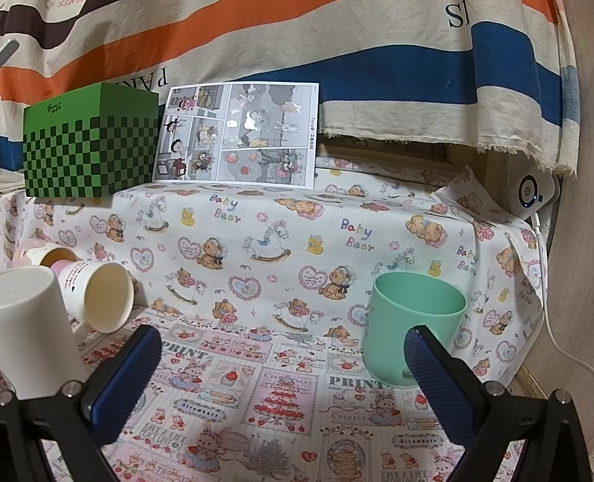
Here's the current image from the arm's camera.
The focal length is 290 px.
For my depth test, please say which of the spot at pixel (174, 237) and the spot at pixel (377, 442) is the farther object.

The spot at pixel (174, 237) is the farther one.

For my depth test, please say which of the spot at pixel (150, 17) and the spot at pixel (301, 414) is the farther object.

The spot at pixel (150, 17) is the farther one.

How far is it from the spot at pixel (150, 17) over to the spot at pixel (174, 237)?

34.7 centimetres or so.

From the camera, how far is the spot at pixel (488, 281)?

The spot at pixel (488, 281) sits about 26.6 centimetres away.

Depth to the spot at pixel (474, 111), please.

About 24.1 centimetres from the camera.

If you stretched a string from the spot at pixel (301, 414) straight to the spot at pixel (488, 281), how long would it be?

Approximately 23.9 centimetres.

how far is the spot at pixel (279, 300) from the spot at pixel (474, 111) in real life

Around 29.6 centimetres.

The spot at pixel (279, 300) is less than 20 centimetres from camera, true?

No.

